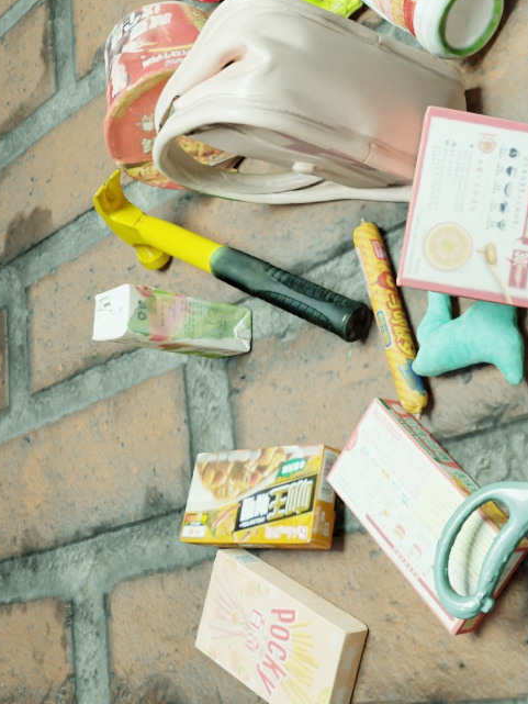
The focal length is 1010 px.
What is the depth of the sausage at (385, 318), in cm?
73.7
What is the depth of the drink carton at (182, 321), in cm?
83.2
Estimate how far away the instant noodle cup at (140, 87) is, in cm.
86.9
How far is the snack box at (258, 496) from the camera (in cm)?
79.5
